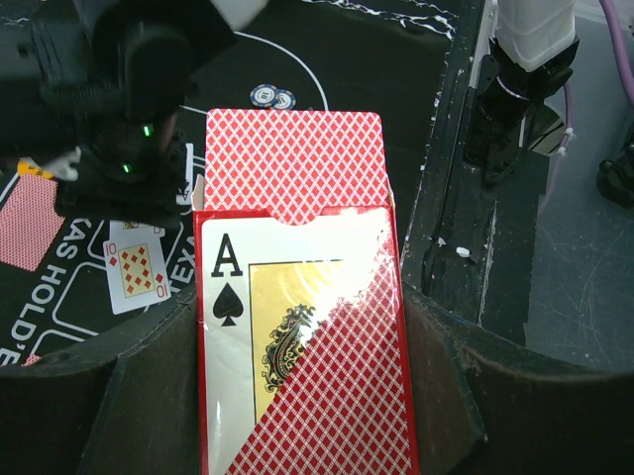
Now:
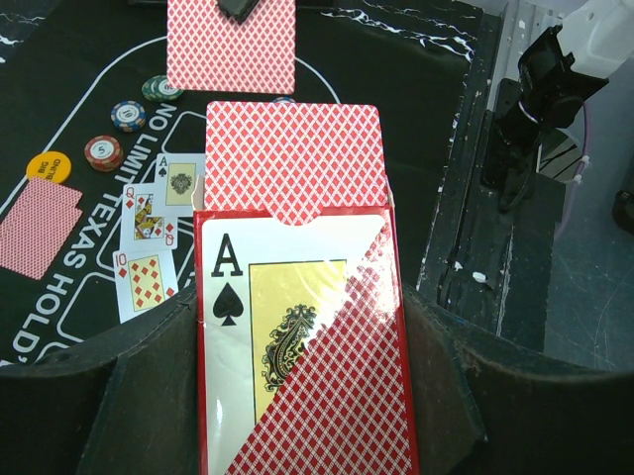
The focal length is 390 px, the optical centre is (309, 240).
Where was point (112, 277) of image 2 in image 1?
[103, 266]
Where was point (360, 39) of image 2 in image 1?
[340, 23]
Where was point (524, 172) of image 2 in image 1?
[507, 147]
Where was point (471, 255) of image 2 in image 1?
[454, 231]
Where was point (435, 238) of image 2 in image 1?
[418, 216]
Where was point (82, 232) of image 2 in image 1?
[73, 224]
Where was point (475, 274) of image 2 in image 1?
[458, 249]
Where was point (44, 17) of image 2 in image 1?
[28, 18]
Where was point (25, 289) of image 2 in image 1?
[20, 281]
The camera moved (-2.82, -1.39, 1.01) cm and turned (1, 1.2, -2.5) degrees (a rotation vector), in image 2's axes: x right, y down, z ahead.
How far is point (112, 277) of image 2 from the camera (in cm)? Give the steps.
Match in image 1: (103, 266)
Lens distortion: small
Corrected for the turn = (103, 266) rotated by (-1, -1.2, 2.5) degrees = (91, 264)
Shift in x = 91 − 112 = -21 px
Pixels from centre = 91 − 309 = -218 px
Depth = (focal length × move right − pixels from centre × move ahead) / shift = (390 × (-2.82) − (-218) × 1.01) / (-21) = (-1099.8 − (-220.18)) / (-21) = -879.62 / (-21) = 41.9 cm
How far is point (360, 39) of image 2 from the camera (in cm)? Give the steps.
Match in image 1: (340, 23)
Lens distortion: small
Corrected for the turn = (340, 23) rotated by (-1, -1.2, 2.5) degrees = (341, 34)
Shift in x = 341 − 360 = -19 px
Pixels from centre = 341 − 309 = 32 px
Depth = (focal length × move right − pixels from centre × move ahead) / shift = (390 × (-2.82) − 32 × 1.01) / (-19) = (-1099.8 − 32.32) / (-19) = -1132.12 / (-19) = 59.6 cm
